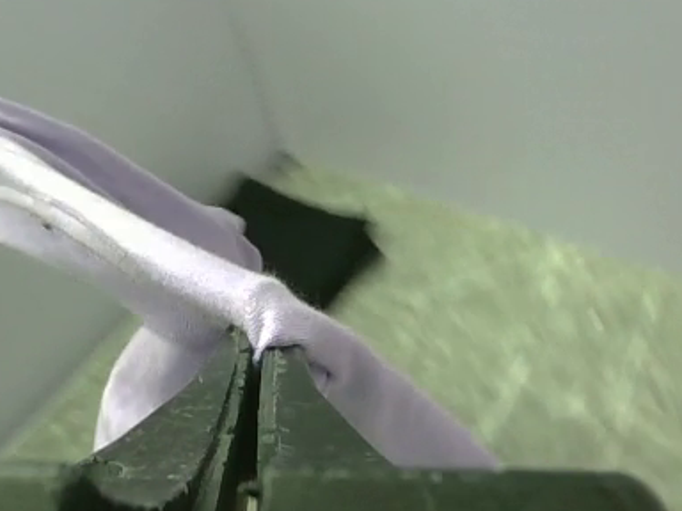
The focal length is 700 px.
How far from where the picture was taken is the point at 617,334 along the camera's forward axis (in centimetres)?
75.3

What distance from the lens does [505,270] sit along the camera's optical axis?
85.0 centimetres

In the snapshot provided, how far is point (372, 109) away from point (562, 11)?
307 mm

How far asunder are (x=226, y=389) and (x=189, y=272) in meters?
0.072

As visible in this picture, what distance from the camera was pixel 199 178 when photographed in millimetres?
996

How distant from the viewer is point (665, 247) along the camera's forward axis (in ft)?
2.501

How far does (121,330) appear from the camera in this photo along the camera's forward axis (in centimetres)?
94.7

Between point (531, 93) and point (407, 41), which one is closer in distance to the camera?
point (531, 93)

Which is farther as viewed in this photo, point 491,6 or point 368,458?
point 491,6

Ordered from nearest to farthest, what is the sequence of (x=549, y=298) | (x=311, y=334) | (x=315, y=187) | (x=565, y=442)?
(x=311, y=334) → (x=565, y=442) → (x=549, y=298) → (x=315, y=187)

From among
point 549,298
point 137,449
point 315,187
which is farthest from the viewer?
point 315,187

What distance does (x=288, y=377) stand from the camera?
10.8 cm

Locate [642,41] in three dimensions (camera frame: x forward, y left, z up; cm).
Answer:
(62.0, -25.9, 18.5)

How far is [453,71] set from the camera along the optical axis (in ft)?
2.547

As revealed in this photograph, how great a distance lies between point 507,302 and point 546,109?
0.221 metres

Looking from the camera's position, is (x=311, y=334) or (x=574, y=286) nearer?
(x=311, y=334)

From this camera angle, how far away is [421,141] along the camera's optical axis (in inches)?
35.02

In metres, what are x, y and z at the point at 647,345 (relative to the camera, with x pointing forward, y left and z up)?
(0.736, -0.312, -0.092)

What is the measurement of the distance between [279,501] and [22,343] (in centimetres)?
91.5

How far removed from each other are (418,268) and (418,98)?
20.9cm

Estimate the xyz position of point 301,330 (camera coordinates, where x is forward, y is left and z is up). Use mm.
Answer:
(140, 8, -15)

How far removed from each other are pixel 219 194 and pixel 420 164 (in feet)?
1.012

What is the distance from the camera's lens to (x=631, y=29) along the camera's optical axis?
2.026ft
